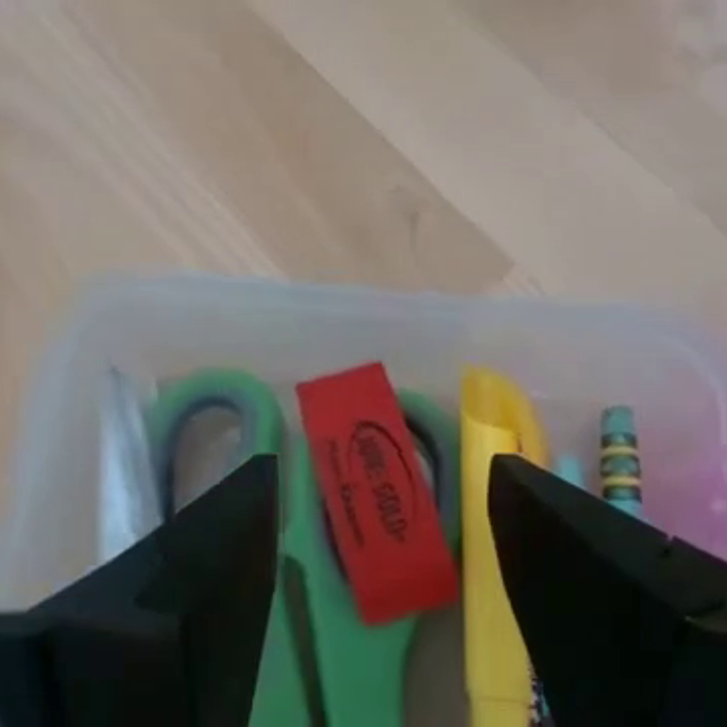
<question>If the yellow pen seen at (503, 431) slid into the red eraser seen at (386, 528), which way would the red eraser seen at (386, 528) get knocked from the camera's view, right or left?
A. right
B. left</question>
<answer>B.</answer>
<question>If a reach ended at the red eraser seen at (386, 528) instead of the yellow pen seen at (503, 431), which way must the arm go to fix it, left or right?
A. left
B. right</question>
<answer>B.</answer>
